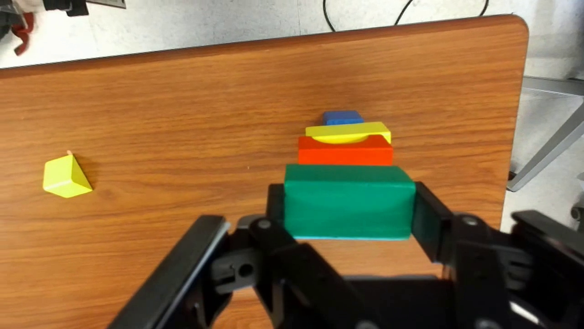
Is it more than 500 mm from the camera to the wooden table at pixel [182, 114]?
no
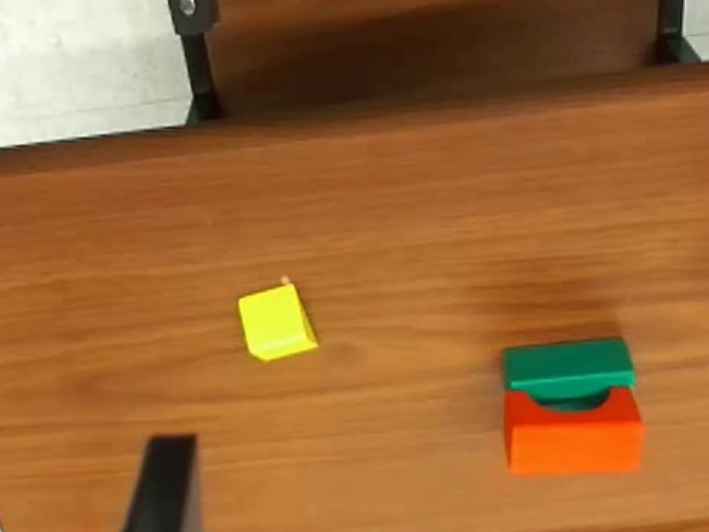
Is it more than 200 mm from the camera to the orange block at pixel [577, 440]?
yes
